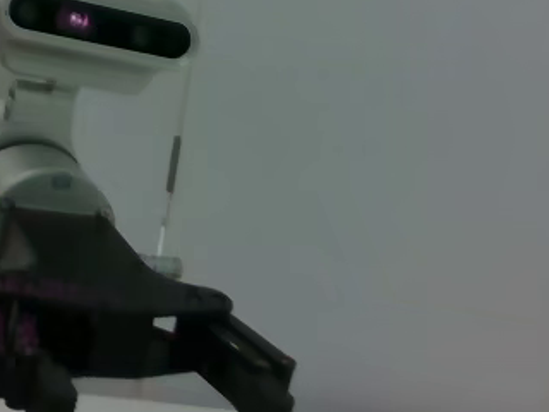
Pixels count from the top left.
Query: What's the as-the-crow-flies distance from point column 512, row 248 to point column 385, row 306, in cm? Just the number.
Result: 10.0
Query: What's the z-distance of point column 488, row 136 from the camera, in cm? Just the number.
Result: 73.5
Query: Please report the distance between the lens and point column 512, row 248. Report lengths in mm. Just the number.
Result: 755
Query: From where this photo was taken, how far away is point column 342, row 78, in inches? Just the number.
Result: 27.8
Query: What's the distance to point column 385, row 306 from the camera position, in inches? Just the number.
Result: 29.3
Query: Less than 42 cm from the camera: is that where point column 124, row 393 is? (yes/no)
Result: No.
